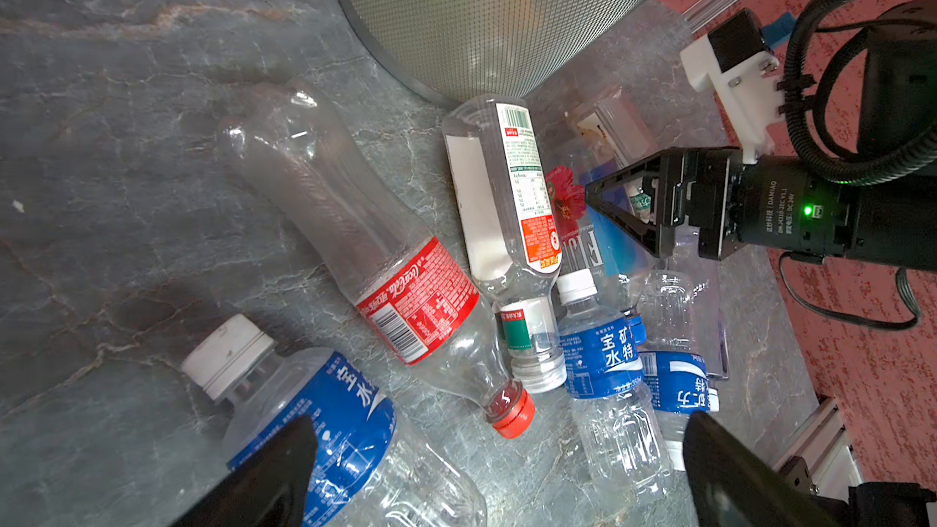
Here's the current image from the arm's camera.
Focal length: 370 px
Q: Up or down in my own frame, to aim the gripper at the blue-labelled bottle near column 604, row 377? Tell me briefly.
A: Move the gripper down.
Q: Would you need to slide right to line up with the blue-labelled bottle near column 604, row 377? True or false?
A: True.
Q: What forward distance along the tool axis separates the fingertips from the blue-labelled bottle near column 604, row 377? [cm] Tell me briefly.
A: About 14.0 cm along the axis.
